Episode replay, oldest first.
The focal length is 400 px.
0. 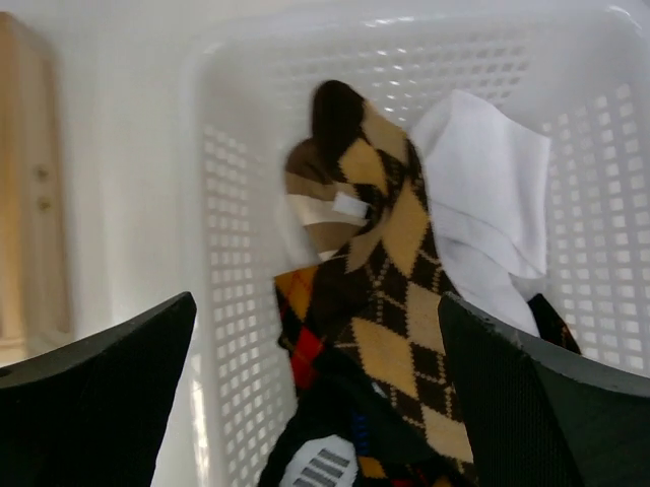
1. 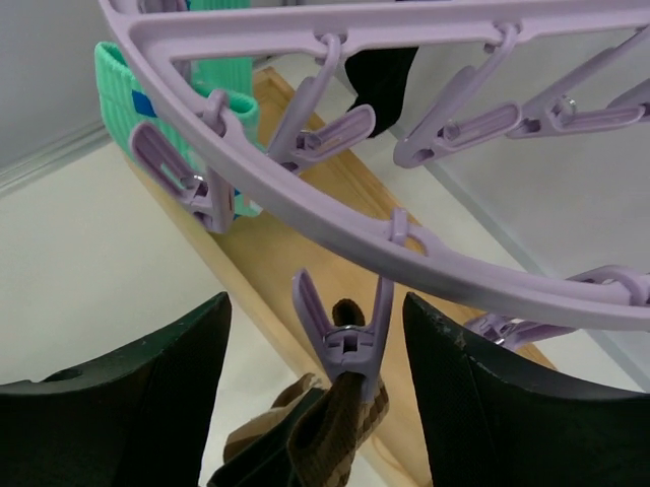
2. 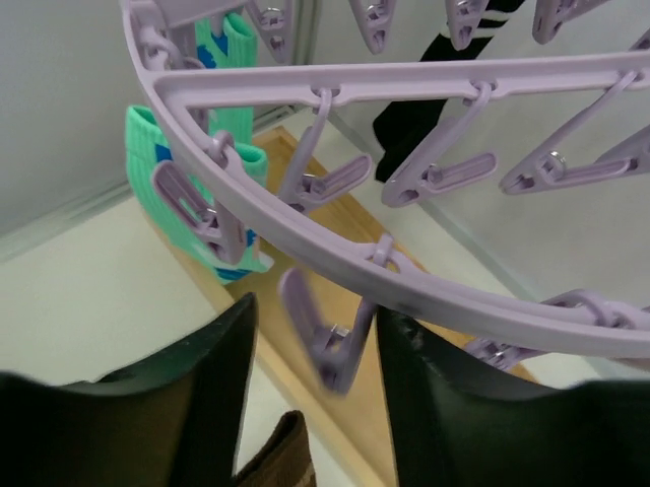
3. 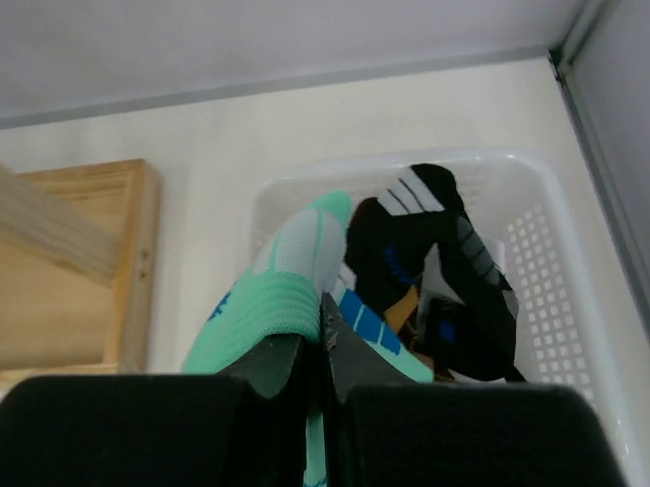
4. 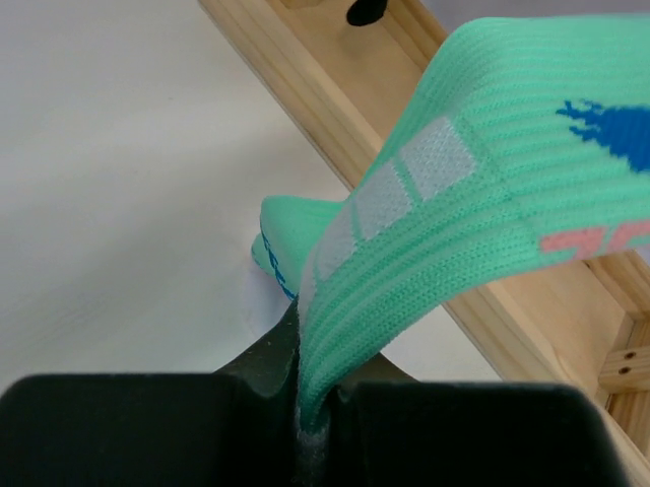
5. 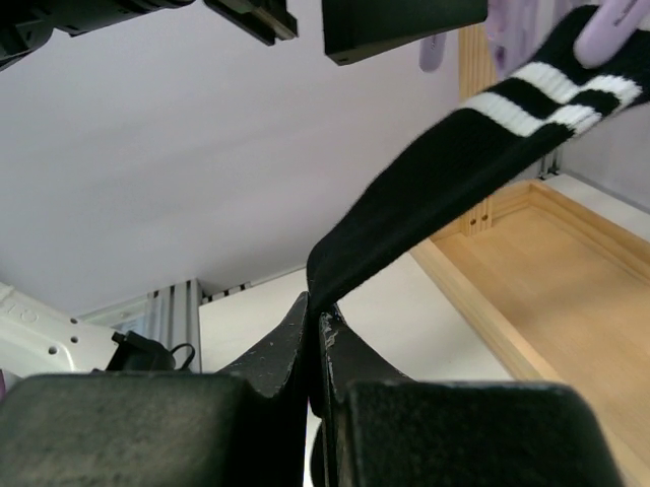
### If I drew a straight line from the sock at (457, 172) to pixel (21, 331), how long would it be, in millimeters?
383 millimetres

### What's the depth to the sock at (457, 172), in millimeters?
131 millimetres

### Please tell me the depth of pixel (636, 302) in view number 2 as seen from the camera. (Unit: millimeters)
489 millimetres

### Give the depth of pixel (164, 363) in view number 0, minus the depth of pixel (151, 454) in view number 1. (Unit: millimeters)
41 millimetres

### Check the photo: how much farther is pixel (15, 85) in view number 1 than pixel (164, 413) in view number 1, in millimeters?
376 millimetres

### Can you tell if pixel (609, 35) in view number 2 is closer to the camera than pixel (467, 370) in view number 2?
no

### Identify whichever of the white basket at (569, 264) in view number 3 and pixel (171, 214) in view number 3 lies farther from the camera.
pixel (171, 214) in view number 3

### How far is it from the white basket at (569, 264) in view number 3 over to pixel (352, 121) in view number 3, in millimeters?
297 millimetres

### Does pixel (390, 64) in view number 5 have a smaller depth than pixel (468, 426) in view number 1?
no

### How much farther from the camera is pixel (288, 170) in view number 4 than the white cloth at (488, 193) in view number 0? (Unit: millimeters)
47 millimetres

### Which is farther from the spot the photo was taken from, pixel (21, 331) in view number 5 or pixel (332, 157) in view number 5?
pixel (332, 157) in view number 5

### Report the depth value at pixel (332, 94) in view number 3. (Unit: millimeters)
508 millimetres

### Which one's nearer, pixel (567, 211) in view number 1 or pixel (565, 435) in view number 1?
pixel (565, 435) in view number 1

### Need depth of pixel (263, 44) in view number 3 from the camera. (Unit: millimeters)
487 millimetres

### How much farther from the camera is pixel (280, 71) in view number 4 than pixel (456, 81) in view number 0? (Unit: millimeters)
85 millimetres

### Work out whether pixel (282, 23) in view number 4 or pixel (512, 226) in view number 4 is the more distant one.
pixel (282, 23) in view number 4

